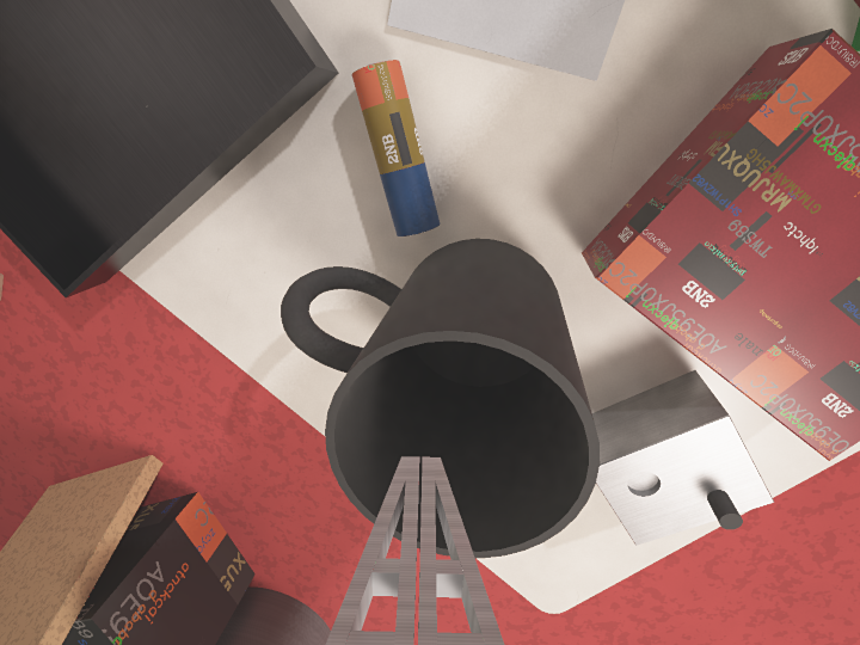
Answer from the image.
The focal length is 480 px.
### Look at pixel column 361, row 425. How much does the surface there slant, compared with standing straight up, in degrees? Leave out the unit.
0

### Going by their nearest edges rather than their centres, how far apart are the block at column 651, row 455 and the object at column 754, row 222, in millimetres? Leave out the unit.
10

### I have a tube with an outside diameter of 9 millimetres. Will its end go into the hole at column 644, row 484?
yes

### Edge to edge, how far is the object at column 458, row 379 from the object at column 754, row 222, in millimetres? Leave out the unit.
18

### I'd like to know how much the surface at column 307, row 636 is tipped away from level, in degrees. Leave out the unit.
85

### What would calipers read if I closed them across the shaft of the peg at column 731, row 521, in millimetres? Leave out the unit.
9

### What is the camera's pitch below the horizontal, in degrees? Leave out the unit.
66

